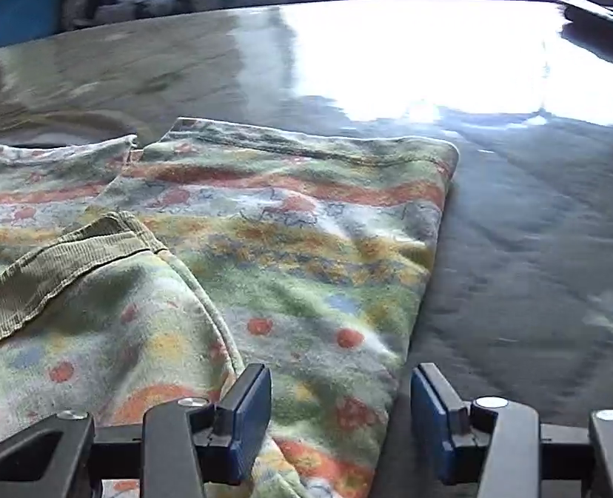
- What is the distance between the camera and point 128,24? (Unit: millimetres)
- 490 mm
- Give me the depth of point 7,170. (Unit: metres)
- 0.307 m
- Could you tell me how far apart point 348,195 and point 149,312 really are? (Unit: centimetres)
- 11.0 cm
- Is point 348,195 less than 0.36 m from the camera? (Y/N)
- Y
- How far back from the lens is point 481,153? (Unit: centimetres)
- 26.2 cm
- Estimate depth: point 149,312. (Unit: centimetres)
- 16.6 cm
